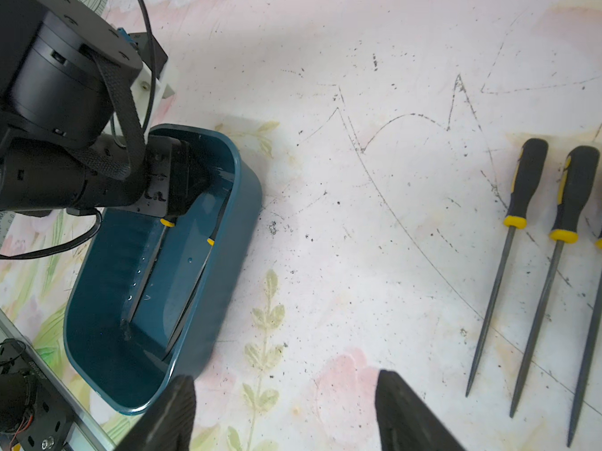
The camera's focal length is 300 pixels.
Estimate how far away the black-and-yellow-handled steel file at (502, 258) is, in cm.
20.0
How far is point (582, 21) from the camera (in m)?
0.234
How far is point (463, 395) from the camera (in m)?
0.210
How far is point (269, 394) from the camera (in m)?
0.270
